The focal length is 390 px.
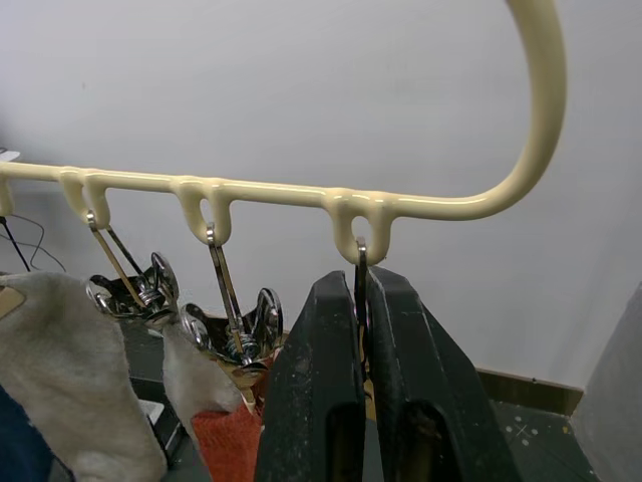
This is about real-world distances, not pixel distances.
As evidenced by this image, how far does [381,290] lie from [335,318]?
1.5cm

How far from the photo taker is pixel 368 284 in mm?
95

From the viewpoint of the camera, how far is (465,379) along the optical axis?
6.5 centimetres

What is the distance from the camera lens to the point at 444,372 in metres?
0.07

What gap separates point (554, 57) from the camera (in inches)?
2.93

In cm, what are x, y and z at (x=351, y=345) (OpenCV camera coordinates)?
(0.5, 1.9, 6.9)

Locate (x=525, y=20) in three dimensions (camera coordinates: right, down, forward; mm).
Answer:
(39, -42, 74)

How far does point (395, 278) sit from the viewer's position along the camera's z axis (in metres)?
0.09

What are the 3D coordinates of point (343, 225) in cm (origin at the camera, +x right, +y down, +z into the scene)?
(0.6, -0.4, 10.3)

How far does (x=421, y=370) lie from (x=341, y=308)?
0.79 inches

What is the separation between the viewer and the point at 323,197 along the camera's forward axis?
10.3 cm

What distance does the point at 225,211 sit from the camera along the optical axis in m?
0.12

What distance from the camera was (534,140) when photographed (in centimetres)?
8.0

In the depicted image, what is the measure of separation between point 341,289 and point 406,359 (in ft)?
0.08

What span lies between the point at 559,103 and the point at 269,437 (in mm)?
81

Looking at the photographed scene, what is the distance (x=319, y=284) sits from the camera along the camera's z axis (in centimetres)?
8.8
